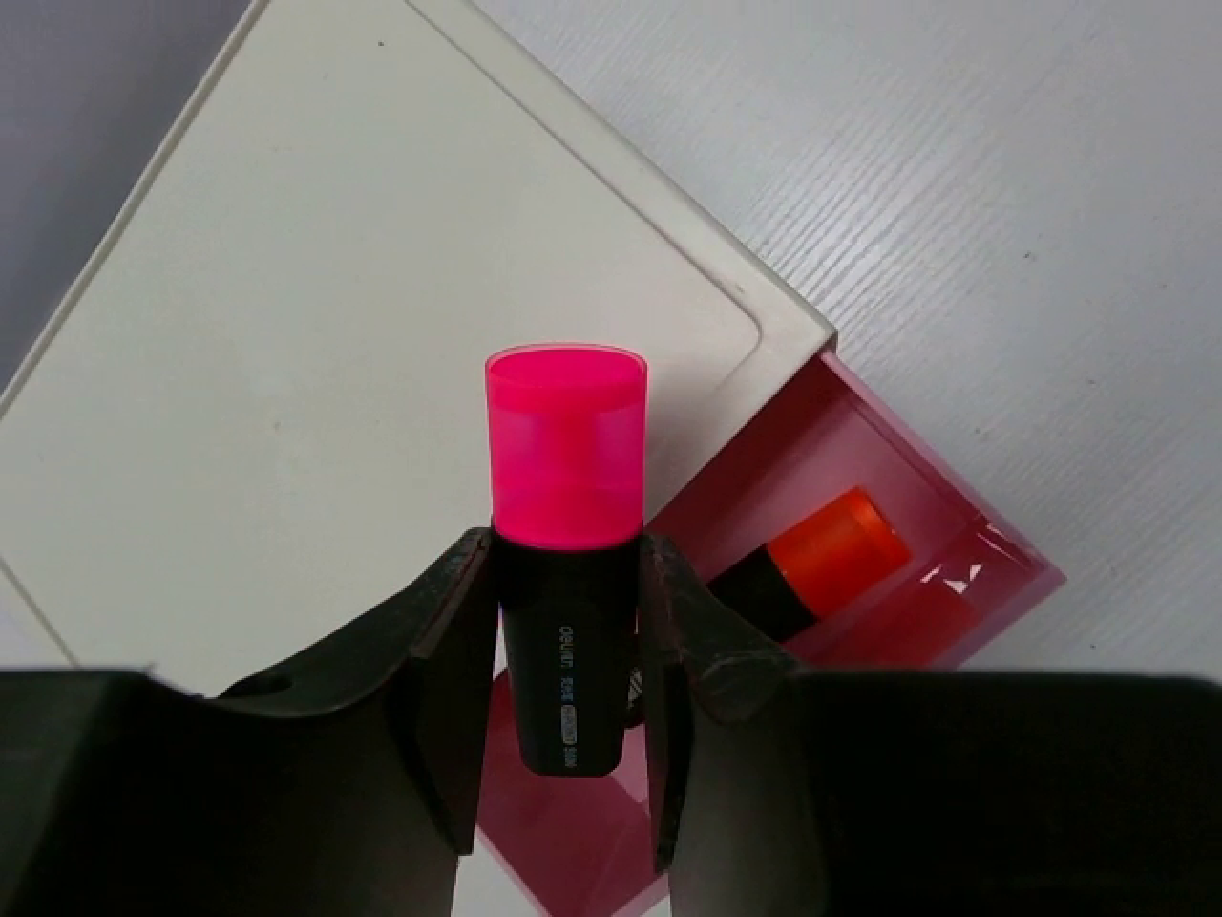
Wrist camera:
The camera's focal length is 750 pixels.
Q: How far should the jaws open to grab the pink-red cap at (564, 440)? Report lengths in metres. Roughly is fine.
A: From the image, the width of the pink-red cap at (564, 440) is estimated at 0.03 m.
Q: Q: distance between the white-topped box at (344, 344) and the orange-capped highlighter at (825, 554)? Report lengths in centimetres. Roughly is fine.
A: The distance of the white-topped box at (344, 344) from the orange-capped highlighter at (825, 554) is about 14 cm.
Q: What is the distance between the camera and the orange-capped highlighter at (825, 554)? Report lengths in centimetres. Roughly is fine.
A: From the viewpoint of this photo, the orange-capped highlighter at (825, 554) is 22 cm away.
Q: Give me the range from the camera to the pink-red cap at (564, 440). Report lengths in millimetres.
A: The pink-red cap at (564, 440) sits 124 mm from the camera.
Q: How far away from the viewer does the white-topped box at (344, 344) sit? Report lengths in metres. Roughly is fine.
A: Measured from the camera, the white-topped box at (344, 344) is 0.19 m away.
